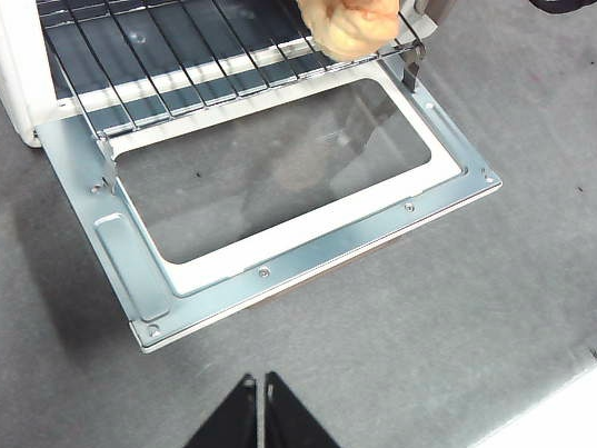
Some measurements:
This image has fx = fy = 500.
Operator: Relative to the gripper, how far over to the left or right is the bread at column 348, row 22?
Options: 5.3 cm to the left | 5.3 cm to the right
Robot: 5.3 cm to the right
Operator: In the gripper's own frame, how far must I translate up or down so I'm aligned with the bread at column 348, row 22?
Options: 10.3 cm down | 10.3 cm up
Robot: 10.3 cm up
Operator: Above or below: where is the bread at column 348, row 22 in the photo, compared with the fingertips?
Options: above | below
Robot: above
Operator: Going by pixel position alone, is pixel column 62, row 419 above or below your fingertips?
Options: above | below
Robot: below
